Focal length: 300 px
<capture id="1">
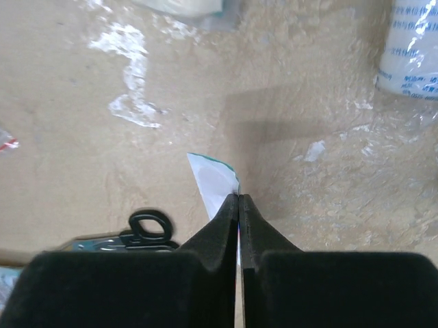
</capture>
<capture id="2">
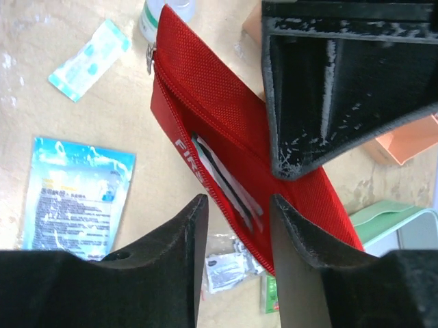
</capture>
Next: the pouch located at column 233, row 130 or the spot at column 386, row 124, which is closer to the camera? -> The spot at column 386, row 124, by the look of it.
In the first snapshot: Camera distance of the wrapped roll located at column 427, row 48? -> The camera is 105 mm from the wrapped roll located at column 427, row 48.
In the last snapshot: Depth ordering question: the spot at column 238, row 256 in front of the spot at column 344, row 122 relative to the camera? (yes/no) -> no
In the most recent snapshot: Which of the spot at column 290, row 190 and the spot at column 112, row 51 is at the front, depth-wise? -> Going with the spot at column 290, row 190.
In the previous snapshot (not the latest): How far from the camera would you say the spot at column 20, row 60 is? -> The depth is 186 mm.
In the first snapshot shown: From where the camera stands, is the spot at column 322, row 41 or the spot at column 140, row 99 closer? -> The spot at column 322, row 41 is the nearer one.
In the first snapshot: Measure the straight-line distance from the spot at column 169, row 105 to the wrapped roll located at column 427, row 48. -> It's about 131 mm.
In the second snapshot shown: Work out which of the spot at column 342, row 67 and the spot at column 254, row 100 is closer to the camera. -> The spot at column 342, row 67 is the nearer one.
